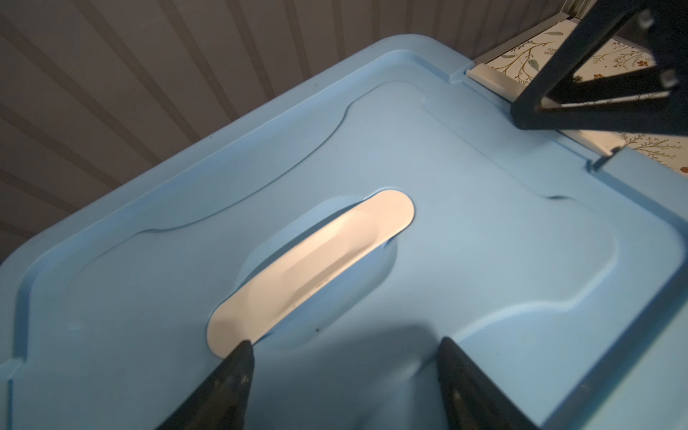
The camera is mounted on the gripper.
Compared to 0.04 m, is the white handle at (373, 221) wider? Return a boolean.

false

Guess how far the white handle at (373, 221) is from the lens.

0.124 m

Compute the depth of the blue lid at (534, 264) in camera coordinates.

0.106 m

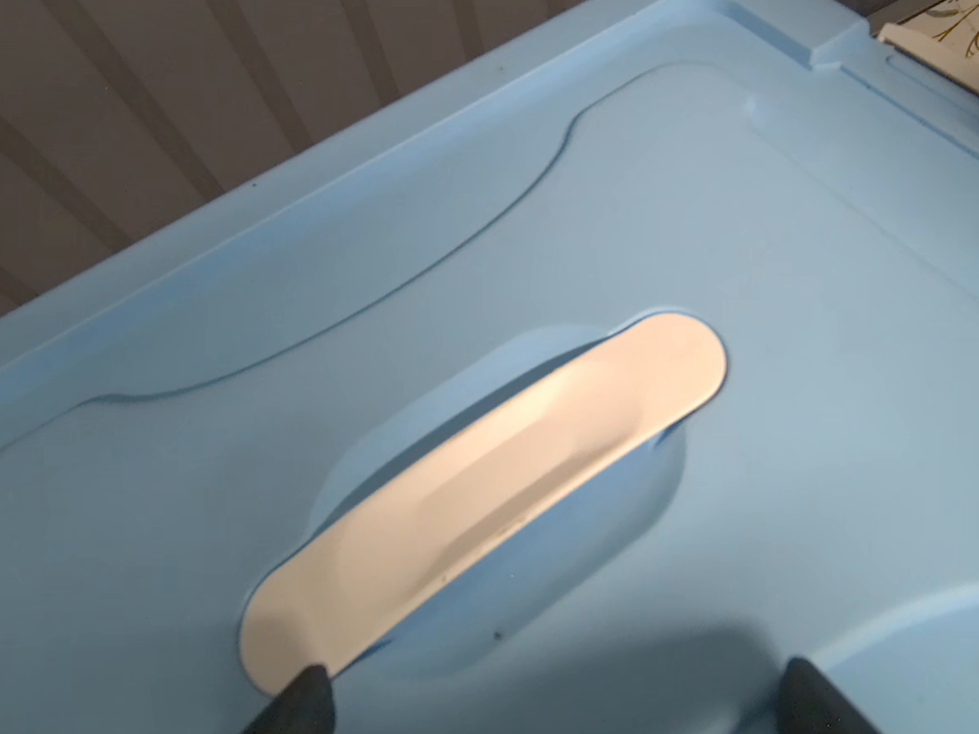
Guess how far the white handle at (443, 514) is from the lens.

0.115 m

